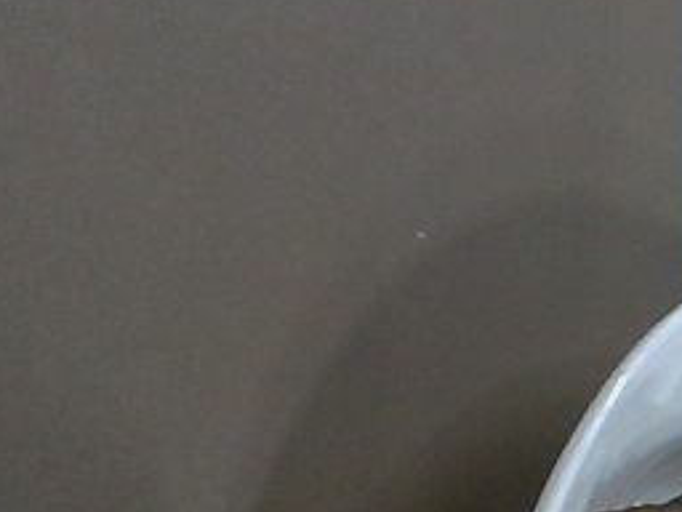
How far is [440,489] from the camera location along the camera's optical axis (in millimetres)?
219

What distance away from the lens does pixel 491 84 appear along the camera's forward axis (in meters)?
0.241

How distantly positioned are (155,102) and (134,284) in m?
0.027

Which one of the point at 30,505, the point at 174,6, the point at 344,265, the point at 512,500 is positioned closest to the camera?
the point at 30,505

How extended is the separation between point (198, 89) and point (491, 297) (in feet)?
0.246

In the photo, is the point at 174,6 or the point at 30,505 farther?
the point at 174,6

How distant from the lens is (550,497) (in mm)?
184

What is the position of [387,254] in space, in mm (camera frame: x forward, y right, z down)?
(215, 8, 0)

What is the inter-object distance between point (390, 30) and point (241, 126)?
1.62 inches

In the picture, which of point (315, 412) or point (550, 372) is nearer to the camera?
point (315, 412)

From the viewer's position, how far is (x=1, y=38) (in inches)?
6.55

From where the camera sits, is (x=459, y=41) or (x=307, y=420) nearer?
(x=307, y=420)

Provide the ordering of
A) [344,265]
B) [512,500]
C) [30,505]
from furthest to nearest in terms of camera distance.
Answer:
[512,500] > [344,265] > [30,505]

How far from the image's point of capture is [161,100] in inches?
7.24

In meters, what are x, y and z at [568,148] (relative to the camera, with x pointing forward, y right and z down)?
(0.257, 0.047, -0.022)

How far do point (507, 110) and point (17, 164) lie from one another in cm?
10.9

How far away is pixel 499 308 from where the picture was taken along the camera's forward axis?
0.772 feet

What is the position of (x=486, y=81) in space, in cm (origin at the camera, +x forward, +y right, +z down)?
(23.9, 2.8, -3.4)

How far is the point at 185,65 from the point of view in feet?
0.616

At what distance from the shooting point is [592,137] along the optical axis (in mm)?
264

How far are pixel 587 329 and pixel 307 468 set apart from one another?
8.4cm

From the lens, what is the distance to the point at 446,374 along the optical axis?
22.3 cm

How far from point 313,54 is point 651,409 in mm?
86
